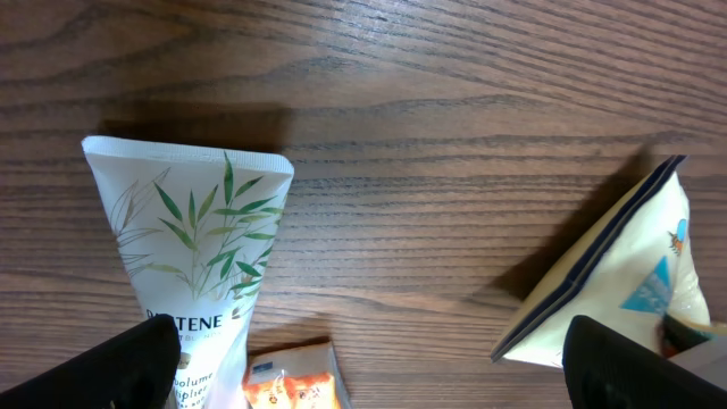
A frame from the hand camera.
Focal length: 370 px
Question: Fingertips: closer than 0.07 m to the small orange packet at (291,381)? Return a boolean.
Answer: False

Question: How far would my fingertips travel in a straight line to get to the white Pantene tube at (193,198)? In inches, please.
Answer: About 3.4 in.

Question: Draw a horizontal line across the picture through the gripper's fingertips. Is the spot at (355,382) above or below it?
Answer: Below.

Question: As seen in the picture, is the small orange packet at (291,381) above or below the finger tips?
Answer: Below.

